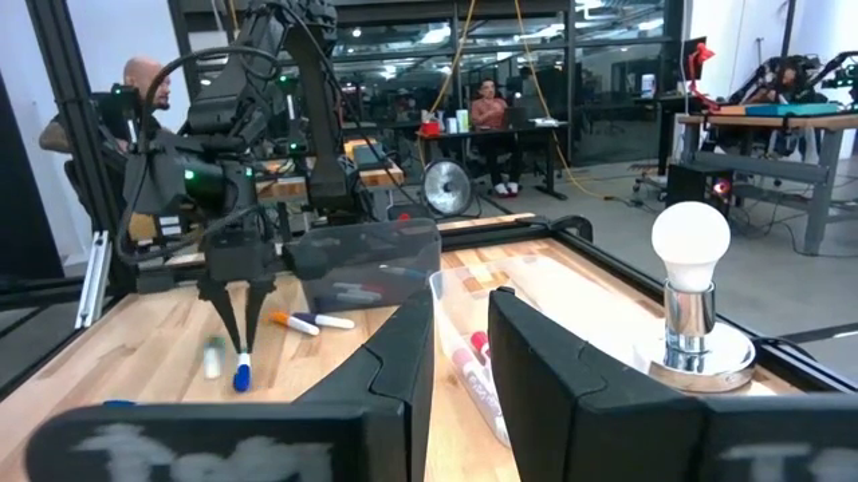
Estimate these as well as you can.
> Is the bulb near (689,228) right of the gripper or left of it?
Right, as far as I can tell.
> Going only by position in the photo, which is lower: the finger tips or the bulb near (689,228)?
In the photo, the finger tips appear lower than the bulb near (689,228).
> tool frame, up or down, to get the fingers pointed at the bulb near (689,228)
You'd move down.
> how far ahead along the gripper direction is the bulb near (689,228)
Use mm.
242 mm ahead.
